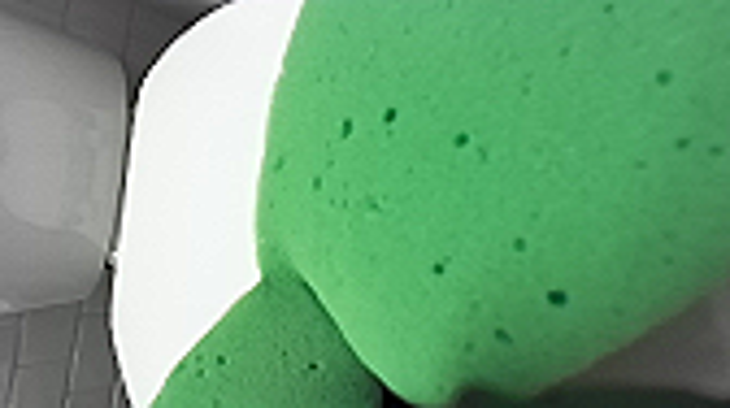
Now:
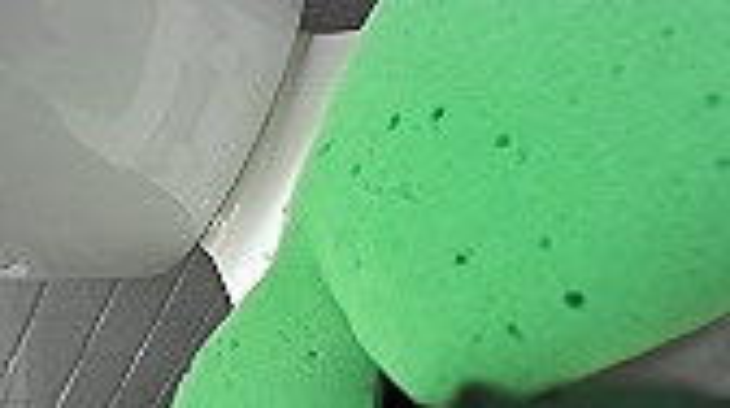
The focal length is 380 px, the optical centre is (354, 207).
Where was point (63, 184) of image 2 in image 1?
out of view
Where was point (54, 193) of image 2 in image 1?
out of view
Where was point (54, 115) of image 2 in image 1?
out of view
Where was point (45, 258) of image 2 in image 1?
out of view
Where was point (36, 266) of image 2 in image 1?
out of view
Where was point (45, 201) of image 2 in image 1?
out of view
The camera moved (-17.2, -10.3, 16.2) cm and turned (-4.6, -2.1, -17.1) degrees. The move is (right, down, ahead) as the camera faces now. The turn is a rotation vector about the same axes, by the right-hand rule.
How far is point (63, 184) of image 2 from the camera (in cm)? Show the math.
Match in image 1: out of view, so can't triangulate
Depth ≈ 25.9 cm
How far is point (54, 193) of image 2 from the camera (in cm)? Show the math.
Match in image 1: out of view, so can't triangulate
Depth ≈ 26.1 cm
